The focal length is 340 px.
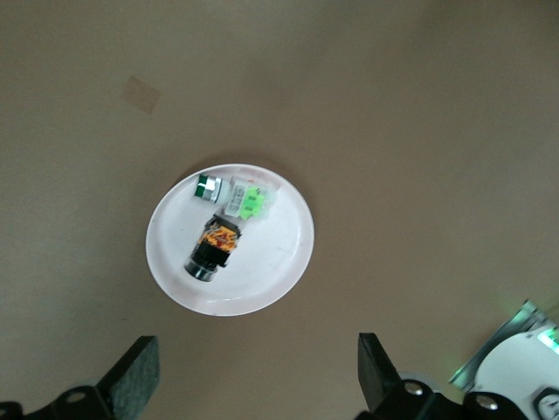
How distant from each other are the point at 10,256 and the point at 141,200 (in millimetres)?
142

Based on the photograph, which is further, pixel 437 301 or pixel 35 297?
pixel 437 301

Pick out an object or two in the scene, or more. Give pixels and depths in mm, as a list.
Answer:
- plate (265, 262): 413 mm
- switch (212, 249): 359 mm

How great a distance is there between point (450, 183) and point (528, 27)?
195 mm

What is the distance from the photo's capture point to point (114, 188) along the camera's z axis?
34.2 centimetres

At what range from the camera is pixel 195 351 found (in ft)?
1.42

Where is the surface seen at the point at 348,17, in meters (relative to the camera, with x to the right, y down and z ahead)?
(0.066, -0.198, 0.339)

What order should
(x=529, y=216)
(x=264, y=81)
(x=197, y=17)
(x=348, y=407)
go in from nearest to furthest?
1. (x=197, y=17)
2. (x=264, y=81)
3. (x=529, y=216)
4. (x=348, y=407)

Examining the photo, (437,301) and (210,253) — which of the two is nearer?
(210,253)

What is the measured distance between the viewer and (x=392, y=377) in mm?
115

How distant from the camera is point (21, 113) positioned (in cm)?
30.0

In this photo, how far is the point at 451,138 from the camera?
0.42m

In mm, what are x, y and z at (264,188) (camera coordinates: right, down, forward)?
(-19, -26, 357)

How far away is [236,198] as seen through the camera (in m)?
0.34

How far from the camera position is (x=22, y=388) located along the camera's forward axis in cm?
39.3

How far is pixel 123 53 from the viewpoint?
0.996 feet

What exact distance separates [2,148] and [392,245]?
1.445ft

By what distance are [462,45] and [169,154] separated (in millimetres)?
345
